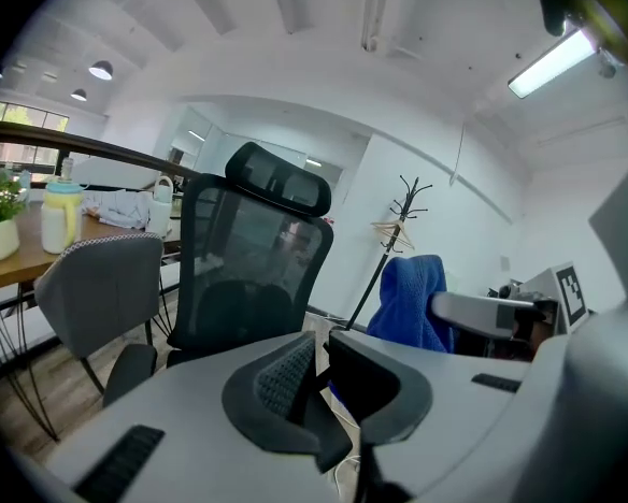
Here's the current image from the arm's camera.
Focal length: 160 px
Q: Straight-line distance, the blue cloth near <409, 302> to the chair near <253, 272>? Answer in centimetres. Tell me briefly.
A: The blue cloth near <409, 302> and the chair near <253, 272> sit about 49.0 centimetres from each other.
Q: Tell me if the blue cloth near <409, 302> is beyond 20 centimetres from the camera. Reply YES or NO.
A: NO.
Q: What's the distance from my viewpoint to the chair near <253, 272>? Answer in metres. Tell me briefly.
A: The chair near <253, 272> has a depth from the camera of 0.516 metres.
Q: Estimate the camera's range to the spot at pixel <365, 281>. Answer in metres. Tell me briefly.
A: The estimated depth of the spot at pixel <365, 281> from the camera is 1.699 metres.
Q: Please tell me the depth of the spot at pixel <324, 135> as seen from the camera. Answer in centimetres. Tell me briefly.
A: Along the camera's viewing axis, the spot at pixel <324, 135> is 313.5 centimetres out.
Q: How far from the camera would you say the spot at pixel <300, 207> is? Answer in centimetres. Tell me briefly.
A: Seen from the camera, the spot at pixel <300, 207> lies at a depth of 55.5 centimetres.
